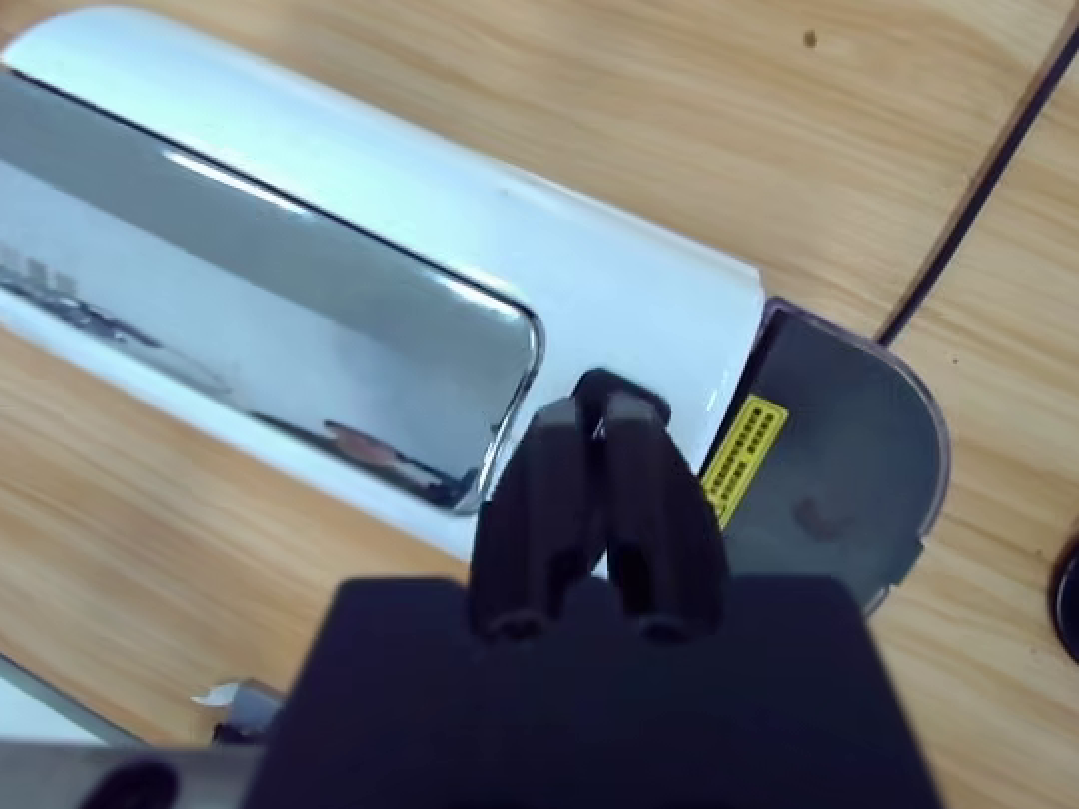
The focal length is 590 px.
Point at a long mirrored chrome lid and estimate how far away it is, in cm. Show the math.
Position in the image: (266, 302)
Opposite edges: (166, 372), (258, 182)
Apparent size = √((258 - 166)² + (372 - 182)²) = 211 px
Actual size ≈ 5.0 cm
Distance = focal length · actual size / apparent size = 590 · 5.0 / 211 = 14.0 cm
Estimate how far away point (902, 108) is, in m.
0.292
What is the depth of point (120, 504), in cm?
41.5
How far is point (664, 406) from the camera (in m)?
0.119
